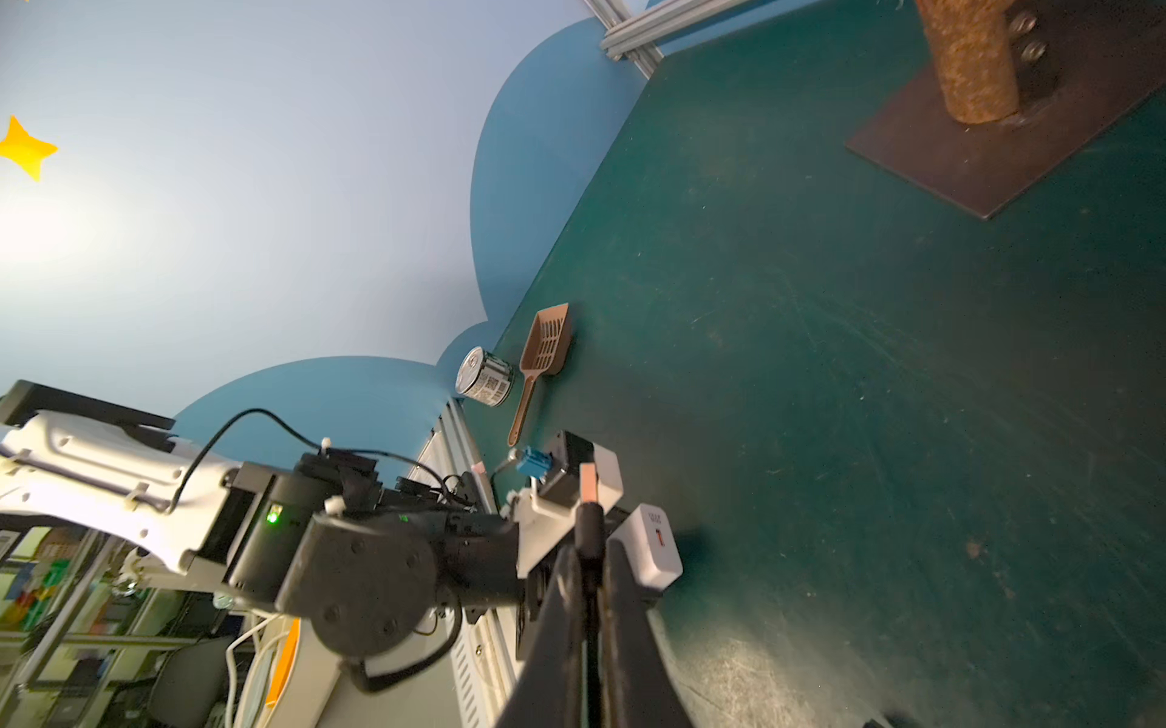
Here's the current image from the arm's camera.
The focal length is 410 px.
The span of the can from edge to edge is 9.1 cm.
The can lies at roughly 63.7 cm from the camera.
